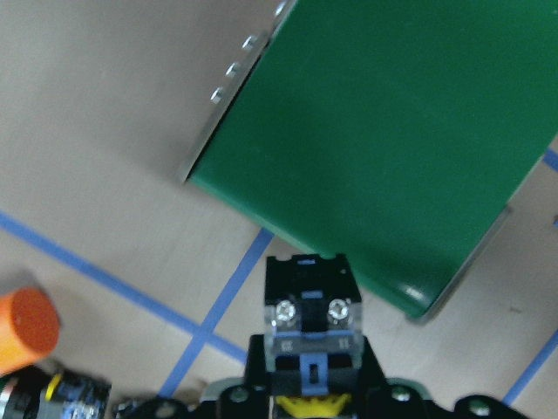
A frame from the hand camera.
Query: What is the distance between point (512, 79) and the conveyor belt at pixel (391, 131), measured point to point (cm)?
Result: 6.6 centimeters
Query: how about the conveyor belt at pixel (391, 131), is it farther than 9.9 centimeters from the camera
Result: yep
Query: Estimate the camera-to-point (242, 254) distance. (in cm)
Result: 28.4 centimeters
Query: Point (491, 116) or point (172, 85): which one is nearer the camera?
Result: point (491, 116)
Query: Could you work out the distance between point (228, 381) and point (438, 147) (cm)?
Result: 15.1 centimeters
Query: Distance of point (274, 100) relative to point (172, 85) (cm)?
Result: 9.5 centimeters
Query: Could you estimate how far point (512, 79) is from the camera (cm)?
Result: 20.2 centimeters
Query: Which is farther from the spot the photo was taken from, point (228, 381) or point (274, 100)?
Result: point (274, 100)
